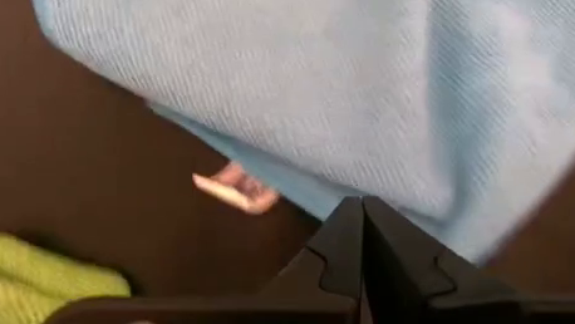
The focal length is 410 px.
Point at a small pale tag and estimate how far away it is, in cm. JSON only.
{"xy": [230, 185], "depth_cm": 15.0}
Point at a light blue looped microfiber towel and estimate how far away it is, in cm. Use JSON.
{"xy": [397, 54], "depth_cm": 14.2}
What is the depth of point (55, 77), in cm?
15.6
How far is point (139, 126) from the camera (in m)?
0.154
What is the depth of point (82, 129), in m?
0.153
